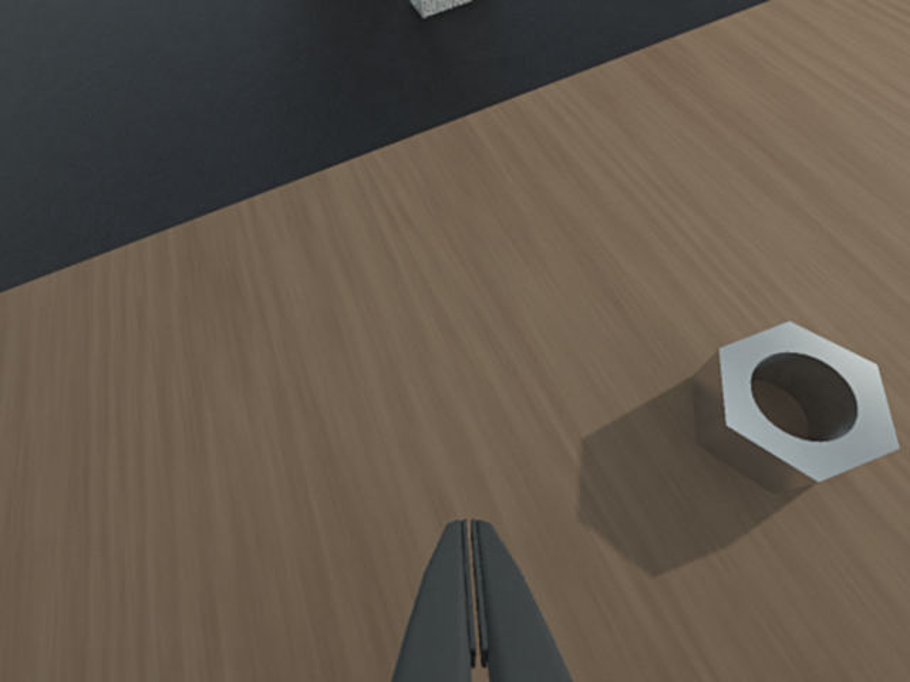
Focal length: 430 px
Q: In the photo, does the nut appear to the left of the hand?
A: No.
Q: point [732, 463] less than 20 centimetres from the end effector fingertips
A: Yes.
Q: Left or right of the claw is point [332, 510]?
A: Left.
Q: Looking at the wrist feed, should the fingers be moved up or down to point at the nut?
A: Up.
